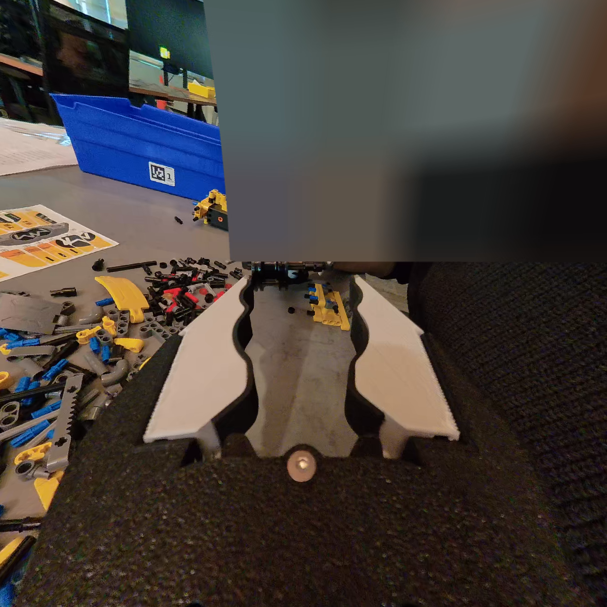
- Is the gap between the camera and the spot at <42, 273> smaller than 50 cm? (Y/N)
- Y.
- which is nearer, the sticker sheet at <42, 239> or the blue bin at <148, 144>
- The sticker sheet.
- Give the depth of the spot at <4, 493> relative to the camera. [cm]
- 12.3 cm.
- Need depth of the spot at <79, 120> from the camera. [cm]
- 38.4 cm.
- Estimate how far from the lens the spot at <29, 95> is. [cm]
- 152.9 cm.
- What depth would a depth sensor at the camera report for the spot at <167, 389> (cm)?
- 7.2 cm.
